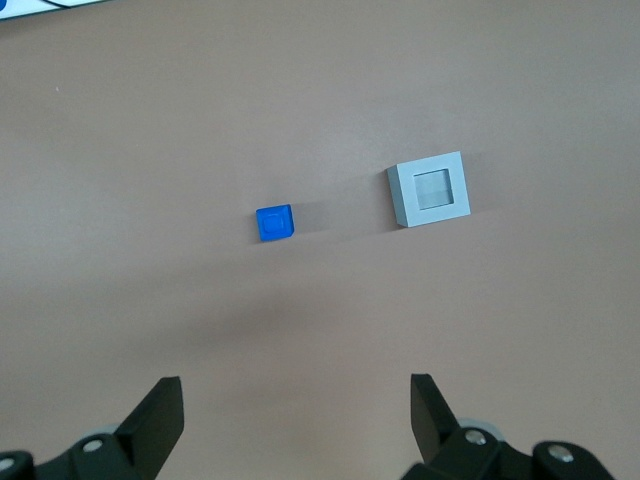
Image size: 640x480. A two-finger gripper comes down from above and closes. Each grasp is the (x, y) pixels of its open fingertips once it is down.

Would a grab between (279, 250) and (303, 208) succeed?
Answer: No

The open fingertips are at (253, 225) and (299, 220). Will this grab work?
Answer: Yes

